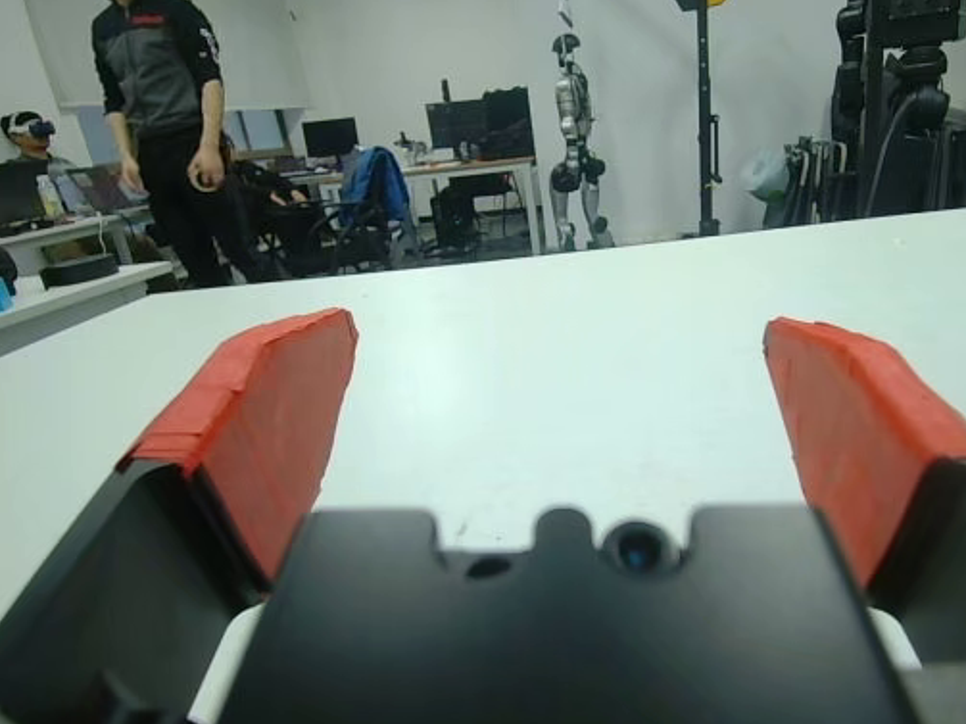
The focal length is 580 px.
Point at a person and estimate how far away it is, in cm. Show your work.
Location: (158, 79)
Endpoints: (103, 108), (223, 87)
Apparent span = sqrt((223 - 103)**2 + (108 - 87)**2) = 122 px
Physical span ~ 39.7 cm
Distance = focal length * physical span / apparent span = 580 * 39.7 / 122 = 188.7 cm
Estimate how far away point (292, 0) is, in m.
4.392
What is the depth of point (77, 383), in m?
0.476
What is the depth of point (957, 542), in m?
0.074
